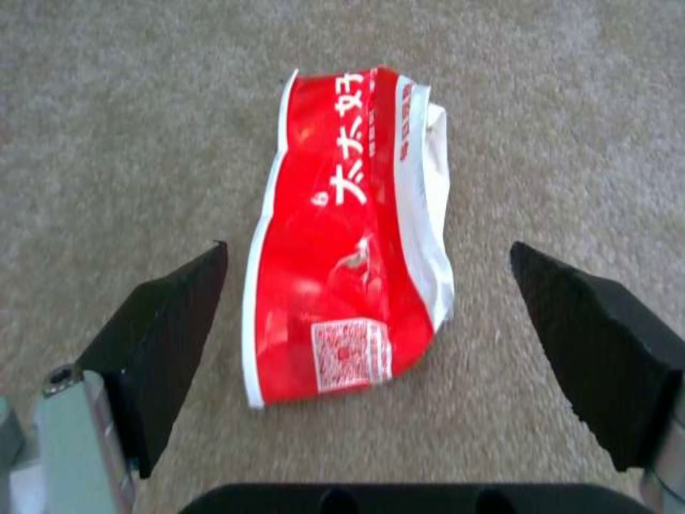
Which lies at the greater depth: the spot at <95, 58> or the spot at <534, 376>? Answer in a sentence.
=> The more distant is the spot at <95, 58>.
Estimate the distance that separates the spot at <614, 124> and the wrapper near <349, 242>. Roughly is fine. Answer in a sentence.
=> I'd say 23cm.
What distance is the wrapper near <349, 242> from the camera at? Roughly is fine. Tell me briefly.
=> Approximately 18cm.
What's the depth of the spot at <185, 161> in this frame? Roughly is fine. Answer in a sentence.
=> Its depth is about 23cm.
I want to know how far the spot at <523, 119> is from the camera. Roughly is fine. Tell me briefly.
=> Approximately 26cm.
How far is the spot at <614, 124> from where the picture was taken? Roughly is fine. Answer in a sentence.
=> Its depth is about 27cm.
